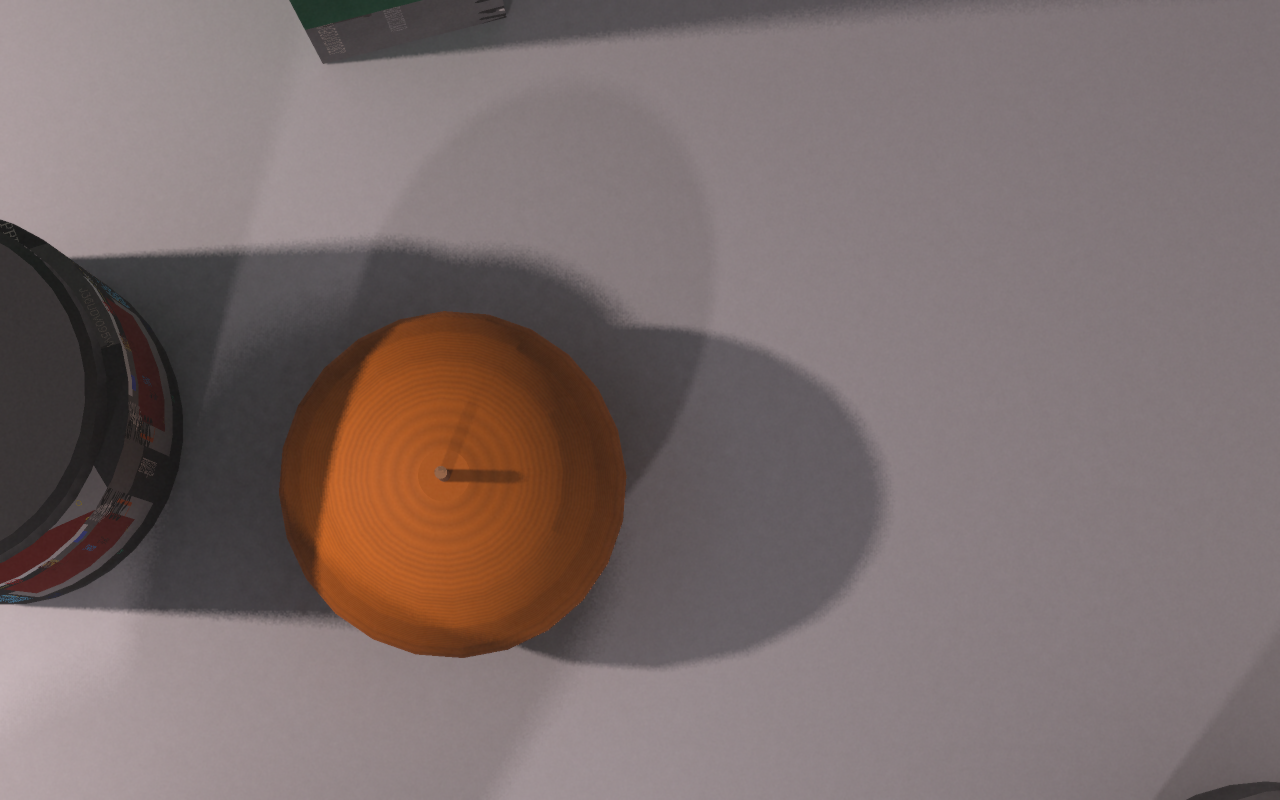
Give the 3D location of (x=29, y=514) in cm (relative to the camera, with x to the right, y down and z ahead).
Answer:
(-11.4, 2.1, 59.8)

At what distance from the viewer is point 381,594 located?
25.22 inches

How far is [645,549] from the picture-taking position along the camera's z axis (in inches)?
27.47

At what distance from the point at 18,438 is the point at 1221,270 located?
0.267 metres

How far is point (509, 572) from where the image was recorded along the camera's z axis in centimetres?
63.7

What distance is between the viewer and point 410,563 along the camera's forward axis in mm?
635

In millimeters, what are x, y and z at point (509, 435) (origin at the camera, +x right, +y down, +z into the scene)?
(-26, 7, 635)

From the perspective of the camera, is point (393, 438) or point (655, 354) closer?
point (393, 438)

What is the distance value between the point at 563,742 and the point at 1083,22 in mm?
195

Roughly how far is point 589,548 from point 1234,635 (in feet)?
0.488

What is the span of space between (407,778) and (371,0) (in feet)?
0.550

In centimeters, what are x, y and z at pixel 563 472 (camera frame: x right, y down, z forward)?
(-1.5, 1.4, 63.9)

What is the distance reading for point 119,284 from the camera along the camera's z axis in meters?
0.703

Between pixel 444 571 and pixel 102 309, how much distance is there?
0.084m

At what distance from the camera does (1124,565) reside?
697 millimetres

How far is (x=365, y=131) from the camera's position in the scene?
705mm

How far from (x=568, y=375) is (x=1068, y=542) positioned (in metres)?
0.122

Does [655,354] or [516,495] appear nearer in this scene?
[516,495]

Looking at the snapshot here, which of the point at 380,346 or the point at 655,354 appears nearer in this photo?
the point at 380,346

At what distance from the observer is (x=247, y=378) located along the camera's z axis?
2.299 feet

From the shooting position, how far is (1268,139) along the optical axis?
2.313 feet
